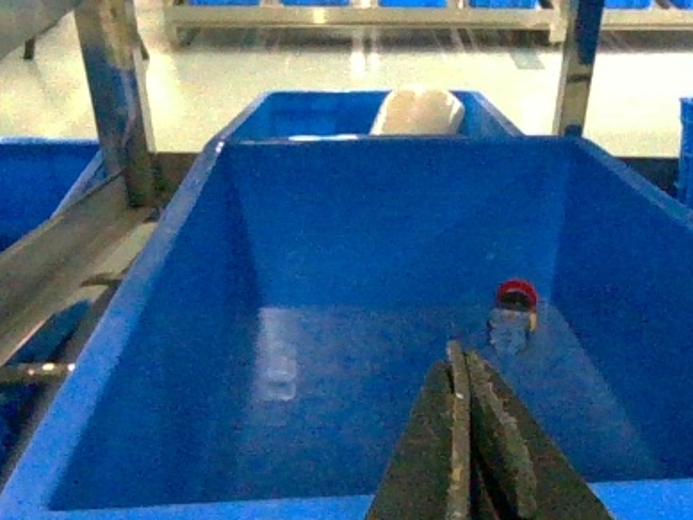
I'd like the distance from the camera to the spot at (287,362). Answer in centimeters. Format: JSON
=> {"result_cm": 63.3}
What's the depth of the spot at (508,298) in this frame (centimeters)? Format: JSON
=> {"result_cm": 68.4}
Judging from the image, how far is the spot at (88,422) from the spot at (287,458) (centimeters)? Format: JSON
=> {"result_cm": 26.5}
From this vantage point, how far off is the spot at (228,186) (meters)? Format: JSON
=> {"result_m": 0.656}
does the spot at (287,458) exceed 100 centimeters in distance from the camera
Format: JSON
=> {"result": false}
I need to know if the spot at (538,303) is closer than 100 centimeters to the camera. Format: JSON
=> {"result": true}
